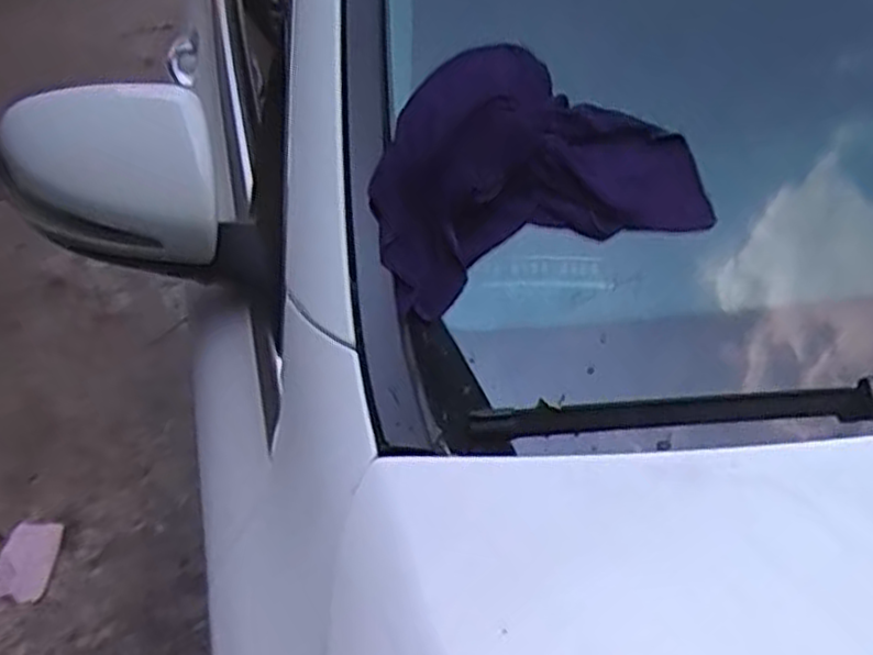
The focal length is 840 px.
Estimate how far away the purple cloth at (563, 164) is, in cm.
61.4
